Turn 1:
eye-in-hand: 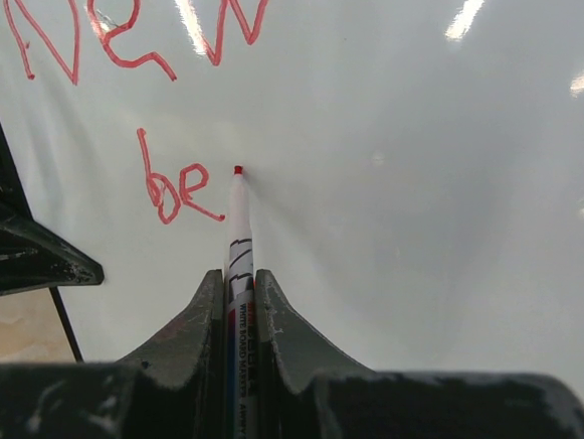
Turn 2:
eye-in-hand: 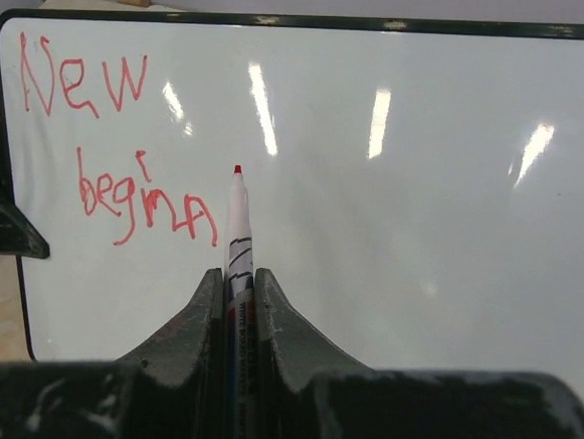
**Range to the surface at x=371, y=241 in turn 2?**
Approximately 22.4 cm.

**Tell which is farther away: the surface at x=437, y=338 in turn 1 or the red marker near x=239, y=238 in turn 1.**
The surface at x=437, y=338 in turn 1 is the farther one.

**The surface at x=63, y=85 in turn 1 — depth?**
17.0 cm from the camera.

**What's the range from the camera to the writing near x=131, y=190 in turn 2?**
27.0 cm from the camera.

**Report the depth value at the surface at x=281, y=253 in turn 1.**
I'd say 20.1 cm.

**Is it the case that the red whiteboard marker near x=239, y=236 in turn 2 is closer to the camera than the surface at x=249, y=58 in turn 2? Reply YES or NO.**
YES.

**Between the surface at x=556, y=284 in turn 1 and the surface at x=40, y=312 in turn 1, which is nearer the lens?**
The surface at x=556, y=284 in turn 1, by the look of it.

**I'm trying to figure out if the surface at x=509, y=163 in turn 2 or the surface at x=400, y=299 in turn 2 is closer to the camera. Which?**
The surface at x=509, y=163 in turn 2 is nearer the lens.

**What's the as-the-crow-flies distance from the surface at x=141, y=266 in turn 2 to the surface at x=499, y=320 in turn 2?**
21.3 cm

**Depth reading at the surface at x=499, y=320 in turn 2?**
Around 21.4 cm.

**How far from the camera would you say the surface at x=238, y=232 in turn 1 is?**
It's 15.0 cm away.

